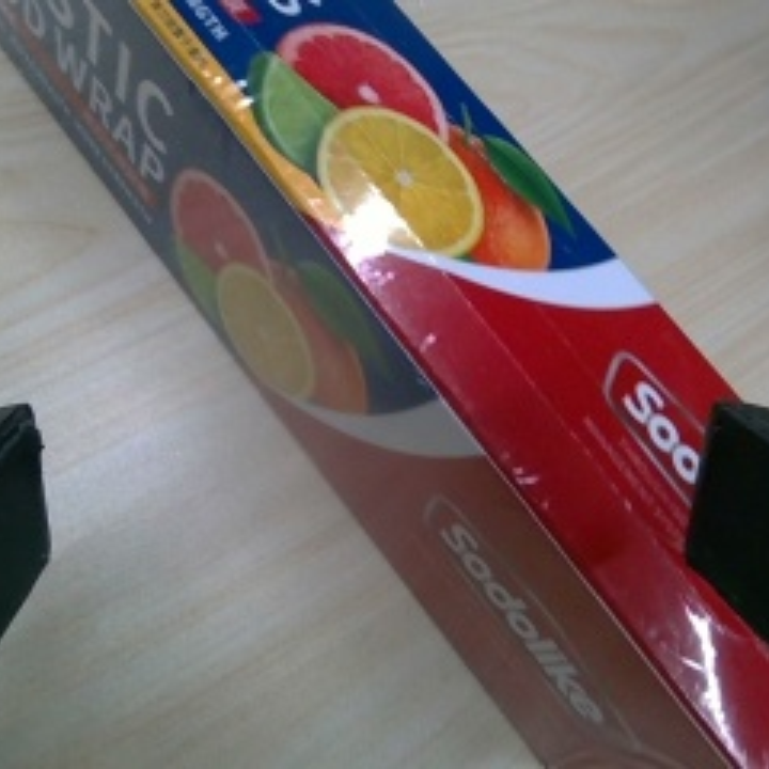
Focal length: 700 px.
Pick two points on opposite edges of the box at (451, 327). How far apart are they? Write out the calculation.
Real span ≈ 7.0 cm
Opposite edges: (303, 441), (588, 224)
Span in the image = √((588 − 303)² + (441 − 224)²) = 358 px
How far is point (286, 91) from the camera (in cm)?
11.7
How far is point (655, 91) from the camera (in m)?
0.245
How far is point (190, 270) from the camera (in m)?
0.152
